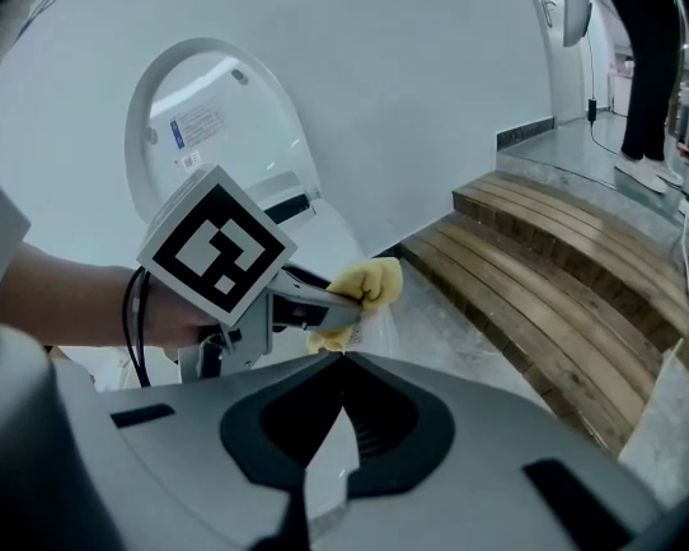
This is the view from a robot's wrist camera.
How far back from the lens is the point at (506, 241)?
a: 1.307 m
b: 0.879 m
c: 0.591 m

c

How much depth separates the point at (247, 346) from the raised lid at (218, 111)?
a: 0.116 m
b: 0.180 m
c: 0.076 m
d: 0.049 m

b

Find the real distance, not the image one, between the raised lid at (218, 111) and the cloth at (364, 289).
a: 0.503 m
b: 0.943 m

a

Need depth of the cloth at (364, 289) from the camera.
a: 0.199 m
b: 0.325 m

a

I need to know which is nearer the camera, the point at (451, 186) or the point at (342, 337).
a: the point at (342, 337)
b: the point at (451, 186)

a

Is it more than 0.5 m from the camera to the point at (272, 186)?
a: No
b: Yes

a

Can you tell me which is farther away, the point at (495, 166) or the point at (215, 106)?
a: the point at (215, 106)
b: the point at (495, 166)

b

